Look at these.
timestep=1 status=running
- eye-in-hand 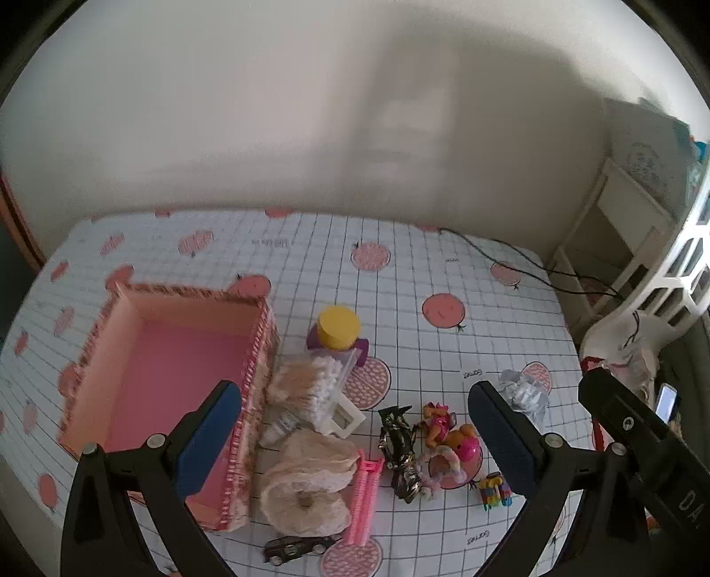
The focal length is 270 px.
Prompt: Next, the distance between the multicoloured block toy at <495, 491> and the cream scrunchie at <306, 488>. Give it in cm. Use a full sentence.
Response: The direct distance between the multicoloured block toy at <495, 491> and the cream scrunchie at <306, 488> works out to 20.7 cm.

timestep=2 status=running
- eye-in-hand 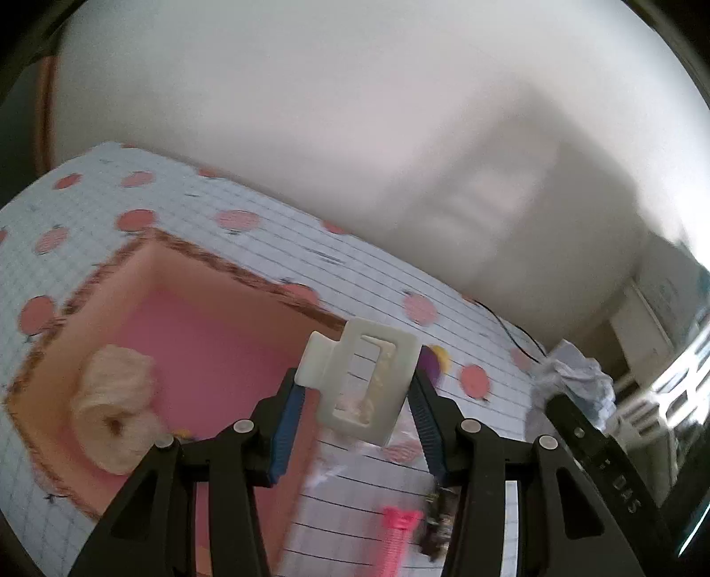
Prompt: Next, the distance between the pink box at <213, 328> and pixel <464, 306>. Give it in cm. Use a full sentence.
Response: Measured in 3D, the distance from the pink box at <213, 328> to pixel <464, 306> is 43.4 cm.

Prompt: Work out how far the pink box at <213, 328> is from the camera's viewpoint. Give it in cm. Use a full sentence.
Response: The pink box at <213, 328> has a depth from the camera of 26.6 cm.

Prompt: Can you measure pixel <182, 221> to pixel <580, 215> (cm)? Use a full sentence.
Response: The distance of pixel <182, 221> from pixel <580, 215> is about 73.8 cm.

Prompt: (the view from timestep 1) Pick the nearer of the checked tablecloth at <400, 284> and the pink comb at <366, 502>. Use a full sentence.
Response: The nearer to the camera, of the checked tablecloth at <400, 284> and the pink comb at <366, 502>, is the pink comb.

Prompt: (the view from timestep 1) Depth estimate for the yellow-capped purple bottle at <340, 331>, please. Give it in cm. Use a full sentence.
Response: The distance from the camera to the yellow-capped purple bottle at <340, 331> is 27.4 cm.

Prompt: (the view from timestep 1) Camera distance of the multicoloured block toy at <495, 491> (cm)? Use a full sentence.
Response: The camera's distance to the multicoloured block toy at <495, 491> comes out to 22.3 cm.

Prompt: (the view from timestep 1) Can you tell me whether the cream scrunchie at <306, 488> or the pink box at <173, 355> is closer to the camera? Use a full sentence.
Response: Comparing the cream scrunchie at <306, 488> with the pink box at <173, 355>, the nearer to the camera is the cream scrunchie.

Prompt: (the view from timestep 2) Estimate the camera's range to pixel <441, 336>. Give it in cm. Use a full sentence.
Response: The picture puts pixel <441, 336> at a depth of 41.5 cm.

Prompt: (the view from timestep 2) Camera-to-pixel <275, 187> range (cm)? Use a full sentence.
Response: The range from the camera to pixel <275, 187> is 50.6 cm.

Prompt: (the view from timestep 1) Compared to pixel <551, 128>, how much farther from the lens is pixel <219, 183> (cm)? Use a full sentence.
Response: From the viewpoint, pixel <219, 183> is farther than pixel <551, 128> by approximately 15.4 cm.

